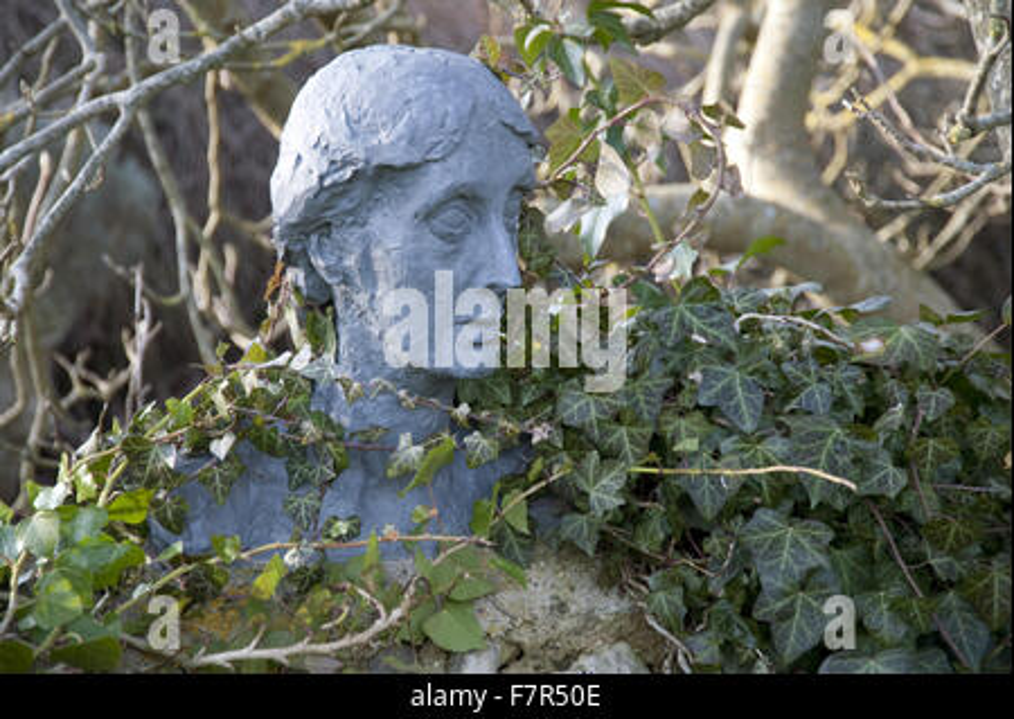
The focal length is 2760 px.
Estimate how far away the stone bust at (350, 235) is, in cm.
179.2
